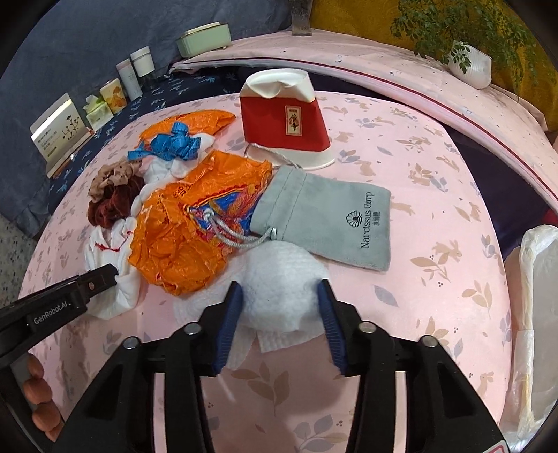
the crumpled white tissue at [279, 279] observed depth ... 11.3 cm
viewer distance to the spot at [296, 126] ... 16.5 cm
camera-to-spot at [116, 266] distance ... 14.9 cm
the spot at [269, 194] vs the spot at [333, 168] nearer ... the spot at [269, 194]
the spot at [146, 222] depth (from camera) ... 12.3 cm
range offset the spot at [408, 194] behind the spot at [150, 258] ... 3.6 cm
